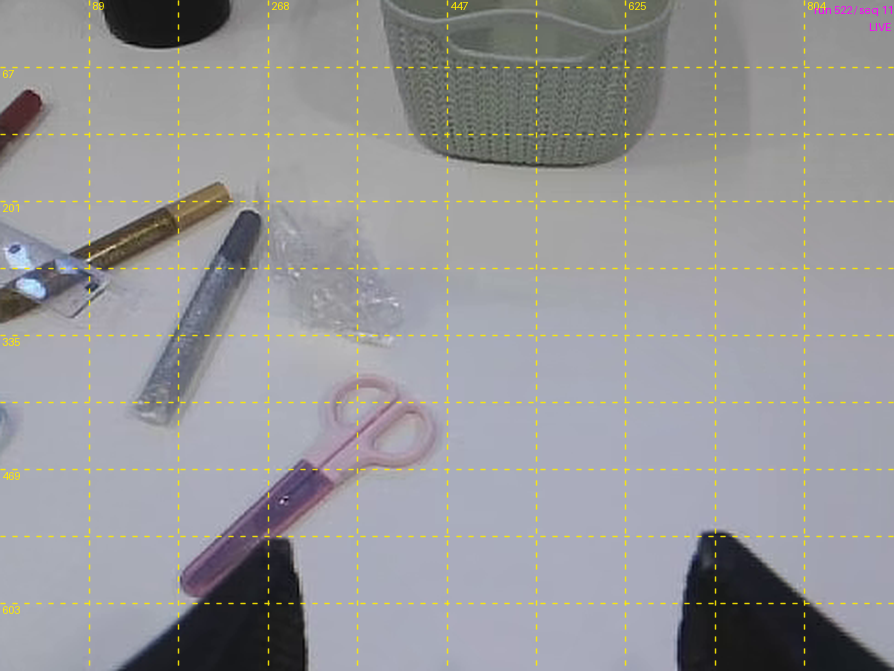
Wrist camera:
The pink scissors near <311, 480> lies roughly 266 mm from the fingertips.
